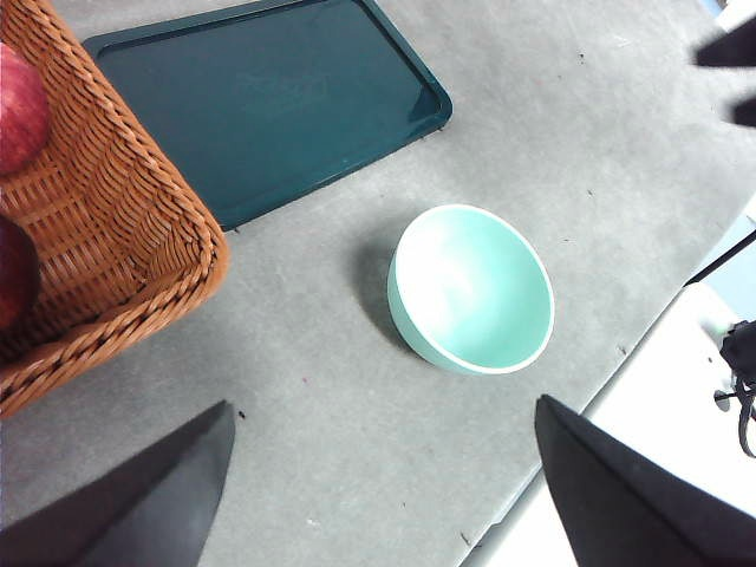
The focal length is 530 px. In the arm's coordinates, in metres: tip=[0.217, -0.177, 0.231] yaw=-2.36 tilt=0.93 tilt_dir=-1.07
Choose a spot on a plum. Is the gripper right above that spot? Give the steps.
Plum: at (13, 272)
Spot straight below the gripper: (257, 518)
Offset right in the picture ~ -0.130 m
Offset up in the picture ~ 0.090 m
Picture right, in the arm's axes = (cos(yaw), sin(yaw)) = (cos(-2.36), sin(-2.36)) = (-0.710, -0.704)
Picture up, in the arm's axes = (-sin(yaw), cos(yaw)) = (0.704, -0.710)
Move = offset right * picture right + offset up * picture up = -0.130 * (-0.710, -0.704) + 0.090 * (0.704, -0.710) = (0.156, 0.028) m
Target = tip + move = (0.217, -0.177) + (0.156, 0.028) = (0.373, -0.149) m
Distance to move = sqrt(0.156**2 + 0.028**2) = 0.158 m
Lined up (within 0.02 m)? 0.158 >= 0.02, so no
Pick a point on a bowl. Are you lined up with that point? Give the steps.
Bowl: at (474, 289)
Spot straight below the gripper: (257, 518)
Offset right in the picture ~ 0.148 m
Offset up in the picture ~ 0.170 m
Picture right, in the arm's axes = (cos(yaw), sin(yaw)) = (cos(-2.36), sin(-2.36)) = (-0.710, -0.704)
Picture up, in the arm's axes = (-sin(yaw), cos(yaw)) = (0.704, -0.710)
Move = offset right * picture right + offset up * picture up = 0.148 * (-0.710, -0.704) + 0.170 * (0.704, -0.710) = (0.015, -0.225) m
Target = tip + move = (0.217, -0.177) + (0.015, -0.225) = (0.232, -0.402) m
Distance to move = sqrt(0.015**2 + (-0.225)**2) = 0.225 m
Lined up (within 0.02 m)? 0.225 >= 0.02, so no
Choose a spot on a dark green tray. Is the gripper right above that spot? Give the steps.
Dark green tray: at (272, 99)
Spot straight below the gripper: (257, 518)
Offset right in the picture ~ -0.027 m, after correcting for the viewing angle (in raw pixels, the point is right of the landing spot)
Offset up in the picture ~ 0.291 m
Picture right, in the arm's axes = (cos(yaw), sin(yaw)) = (cos(-2.36), sin(-2.36)) = (-0.710, -0.704)
Picture up, in the arm's axes = (-sin(yaw), cos(yaw)) = (0.704, -0.710)
Move = offset right * picture right + offset up * picture up = -0.027 * (-0.710, -0.704) + 0.291 * (0.704, -0.710) = (0.224, -0.188) m
Target = tip + move = (0.217, -0.177) + (0.224, -0.188) = (0.441, -0.365) m
Distance to move = sqrt(0.224**2 + (-0.188)**2) = 0.292 m
Lined up (within 0.02 m)? 0.292 >= 0.02, so no
